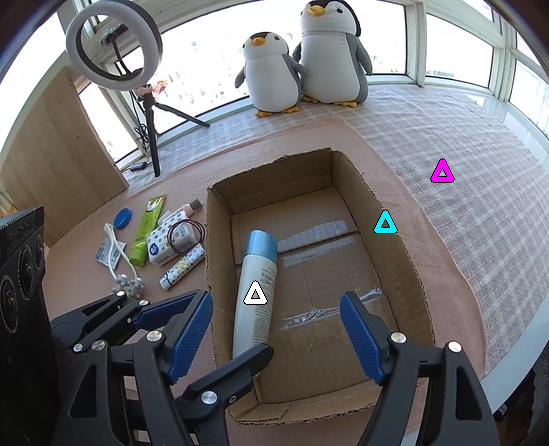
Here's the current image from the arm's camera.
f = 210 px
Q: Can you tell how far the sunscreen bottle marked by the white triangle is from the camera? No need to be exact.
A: 19 cm
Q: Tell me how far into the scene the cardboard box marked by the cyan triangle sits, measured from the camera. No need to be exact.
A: 18 cm
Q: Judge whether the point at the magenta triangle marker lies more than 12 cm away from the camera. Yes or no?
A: Yes
